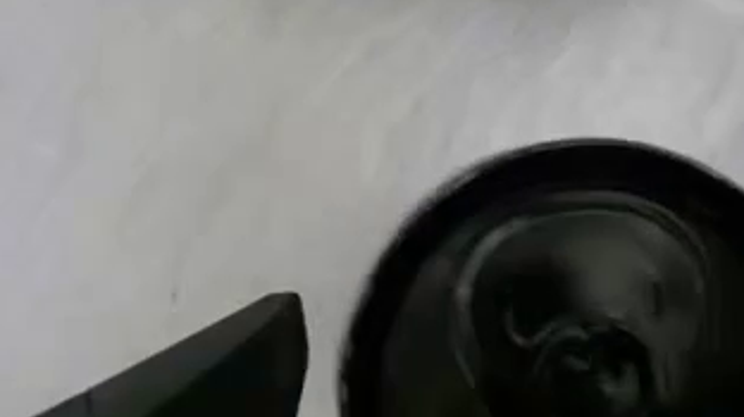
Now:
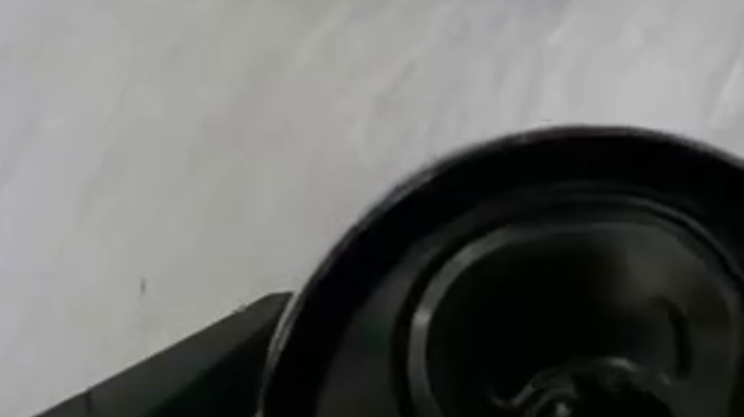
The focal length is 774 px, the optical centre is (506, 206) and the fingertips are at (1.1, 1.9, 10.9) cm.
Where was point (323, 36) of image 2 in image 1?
[342, 69]
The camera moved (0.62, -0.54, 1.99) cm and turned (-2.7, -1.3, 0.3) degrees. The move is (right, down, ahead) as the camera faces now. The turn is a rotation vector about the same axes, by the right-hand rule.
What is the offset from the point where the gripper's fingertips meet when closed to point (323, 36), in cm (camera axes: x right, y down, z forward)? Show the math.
Same point in image 1: (342, 69)
Lens distortion: small
Corrected for the turn = (342, 69) rotated by (2.7, 1.3, -0.3) degrees = (358, 33)
Shift in x = 358 - 323 = 35 px
Pixels from centre = 358 - 506 = -148 px
Depth = (focal length × move right - pixels from centre × move ahead) / shift = (774 × 0.62 - (-148) × 1.99) / 35 = (479.88 - (-294.52)) / 35 = 774.4 / 35 = 22.1 cm
Right of the camera = (x - centre x) × depth / focal length = (323 - 506) × 22.1 / 774 = -5.2 cm
Down from the camera = (y - centre y) × depth / focal length = (36 - 206) × 22.1 / 774 = -4.9 cm
Offset = (right, down, depth) - fingertips = (-5.2, -4.9, 22.1) - (1.1, 1.9, 10.9) = (-6.3, -6.8, 11.2) cm
Between the fingers? no
